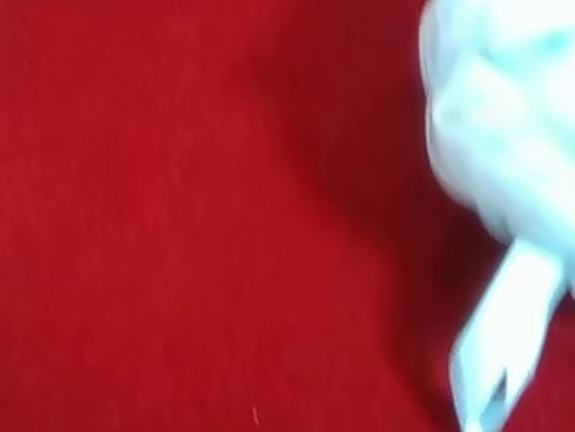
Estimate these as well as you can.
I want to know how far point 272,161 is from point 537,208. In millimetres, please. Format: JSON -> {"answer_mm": 108}
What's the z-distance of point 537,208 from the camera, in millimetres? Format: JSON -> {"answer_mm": 332}
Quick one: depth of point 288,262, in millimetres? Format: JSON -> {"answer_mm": 386}
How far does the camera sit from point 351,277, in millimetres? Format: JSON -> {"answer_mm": 386}
